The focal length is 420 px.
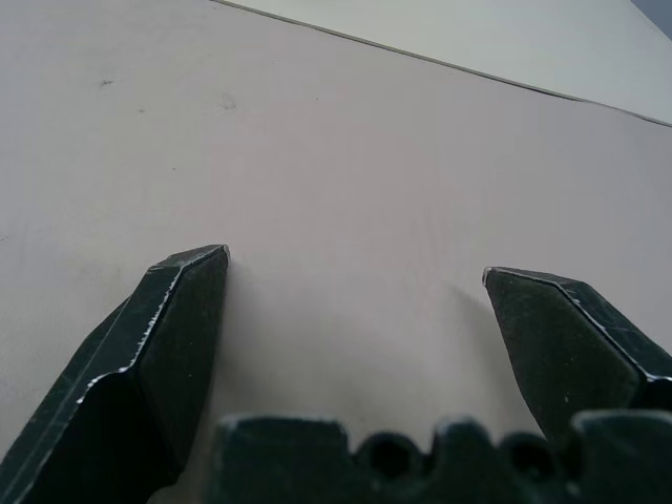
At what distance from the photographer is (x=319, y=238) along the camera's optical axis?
0.116 metres

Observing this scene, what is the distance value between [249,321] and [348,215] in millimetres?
44

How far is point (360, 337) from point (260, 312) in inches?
0.99

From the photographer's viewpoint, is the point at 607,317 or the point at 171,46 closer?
the point at 607,317

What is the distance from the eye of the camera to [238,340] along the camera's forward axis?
9.4 centimetres

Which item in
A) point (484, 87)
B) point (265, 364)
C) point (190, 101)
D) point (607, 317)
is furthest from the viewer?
point (484, 87)

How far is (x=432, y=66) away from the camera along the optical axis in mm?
179

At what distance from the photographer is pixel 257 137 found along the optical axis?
0.131 m

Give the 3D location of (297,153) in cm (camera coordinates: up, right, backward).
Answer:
(3.1, -1.0, -13.1)

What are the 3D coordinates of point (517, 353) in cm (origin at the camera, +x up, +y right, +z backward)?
(-2.1, 3.9, -8.6)

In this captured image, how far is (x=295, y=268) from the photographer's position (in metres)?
0.109

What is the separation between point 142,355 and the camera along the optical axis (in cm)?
5.7

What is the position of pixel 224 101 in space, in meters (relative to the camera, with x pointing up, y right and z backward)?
(0.049, -0.035, -0.135)

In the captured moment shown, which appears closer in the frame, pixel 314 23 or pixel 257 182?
pixel 257 182

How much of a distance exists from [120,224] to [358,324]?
65mm

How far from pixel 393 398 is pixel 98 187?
0.300 ft

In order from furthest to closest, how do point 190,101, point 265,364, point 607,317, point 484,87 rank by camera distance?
point 484,87 > point 190,101 > point 265,364 > point 607,317

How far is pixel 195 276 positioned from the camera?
0.075 m

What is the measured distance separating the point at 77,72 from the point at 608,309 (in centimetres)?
15.2

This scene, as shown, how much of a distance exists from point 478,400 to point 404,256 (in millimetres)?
42

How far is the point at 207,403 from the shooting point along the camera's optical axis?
8.5 cm

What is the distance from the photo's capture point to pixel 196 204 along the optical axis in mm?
112

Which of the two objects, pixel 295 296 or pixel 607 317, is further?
pixel 295 296
